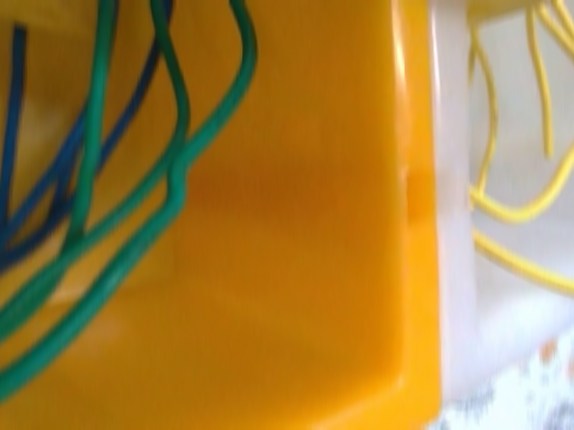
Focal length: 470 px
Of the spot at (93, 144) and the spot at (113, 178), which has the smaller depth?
the spot at (93, 144)
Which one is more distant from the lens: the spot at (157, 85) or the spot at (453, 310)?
the spot at (157, 85)
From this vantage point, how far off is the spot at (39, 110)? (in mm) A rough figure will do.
101 millimetres
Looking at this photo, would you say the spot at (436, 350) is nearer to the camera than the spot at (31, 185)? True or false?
true
